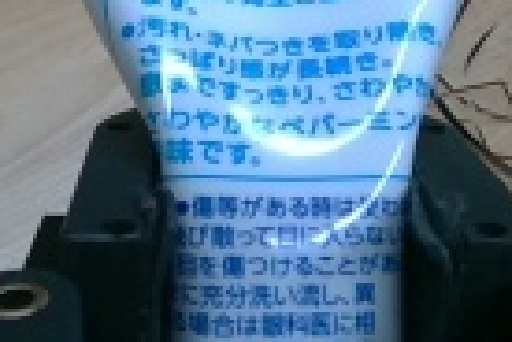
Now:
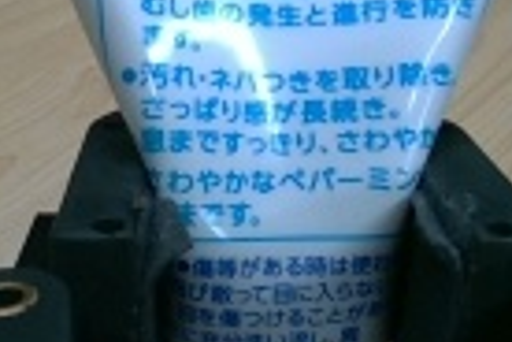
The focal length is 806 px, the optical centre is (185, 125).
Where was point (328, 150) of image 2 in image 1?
moved
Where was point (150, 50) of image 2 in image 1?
moved
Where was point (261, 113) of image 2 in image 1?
moved
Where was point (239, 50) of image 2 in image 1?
moved
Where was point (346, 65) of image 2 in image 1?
moved
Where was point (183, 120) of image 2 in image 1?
moved
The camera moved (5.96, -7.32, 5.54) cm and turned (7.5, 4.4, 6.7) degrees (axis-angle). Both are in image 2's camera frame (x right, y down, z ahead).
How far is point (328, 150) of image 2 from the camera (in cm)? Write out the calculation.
Same point in image 1: it moved, so can't triangulate
Depth: about 8.4 cm
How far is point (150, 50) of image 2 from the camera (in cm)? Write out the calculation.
Same point in image 1: it moved, so can't triangulate
Depth: about 8.3 cm
